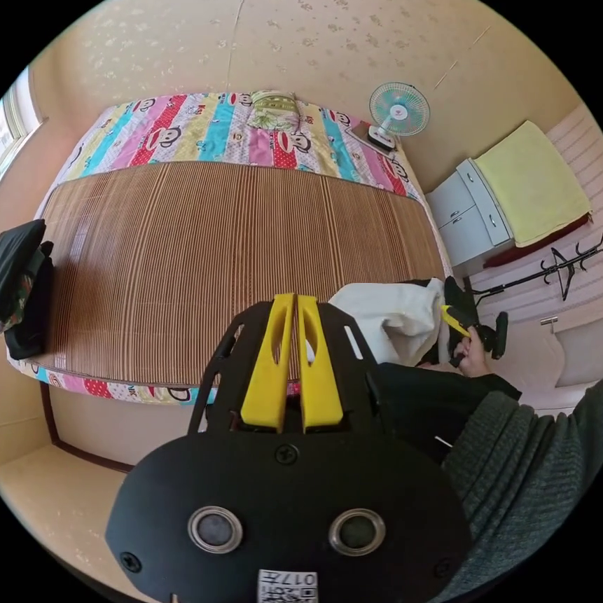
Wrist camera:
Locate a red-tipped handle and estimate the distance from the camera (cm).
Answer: No red-tipped handle in view, so I can't say.
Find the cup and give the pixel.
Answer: I don't see any cup in this image.
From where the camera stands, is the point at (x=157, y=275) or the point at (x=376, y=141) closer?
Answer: In the depth comparison of the point at (x=157, y=275) and the point at (x=376, y=141), the closer one is the point at (x=157, y=275).
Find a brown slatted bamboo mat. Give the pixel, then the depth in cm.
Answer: (x=237, y=252), 54 cm
